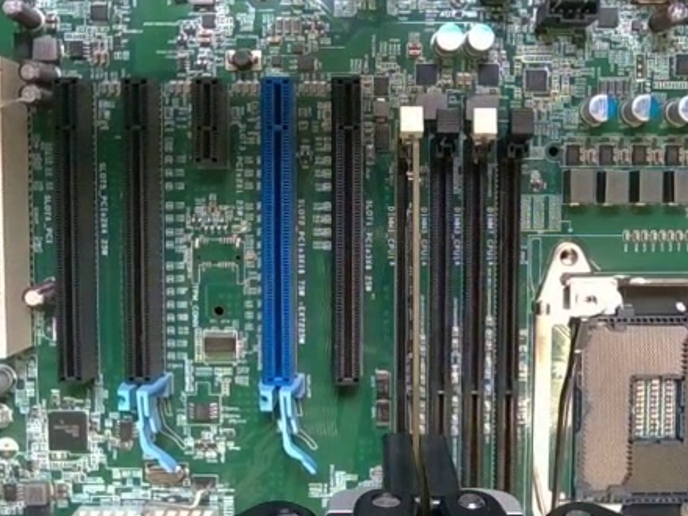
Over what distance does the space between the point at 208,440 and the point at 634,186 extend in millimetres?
153

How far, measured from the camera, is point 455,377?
19.2 cm

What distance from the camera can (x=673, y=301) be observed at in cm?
18.7

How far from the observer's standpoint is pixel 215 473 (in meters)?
0.198

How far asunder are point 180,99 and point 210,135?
15 millimetres

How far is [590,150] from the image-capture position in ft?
0.605

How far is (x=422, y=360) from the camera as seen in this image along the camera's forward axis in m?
0.191

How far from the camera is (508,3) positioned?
0.182 m

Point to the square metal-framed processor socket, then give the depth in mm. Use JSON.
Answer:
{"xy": [662, 410], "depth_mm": 190}

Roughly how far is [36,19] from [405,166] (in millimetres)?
119

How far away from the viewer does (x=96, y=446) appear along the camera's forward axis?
0.650 feet

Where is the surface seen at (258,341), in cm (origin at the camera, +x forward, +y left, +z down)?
(19.4, 2.6, 2.6)

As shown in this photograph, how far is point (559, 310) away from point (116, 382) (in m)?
0.139

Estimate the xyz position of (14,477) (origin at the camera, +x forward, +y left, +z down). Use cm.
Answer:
(20.0, 10.3, 6.9)

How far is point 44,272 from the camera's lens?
0.635ft
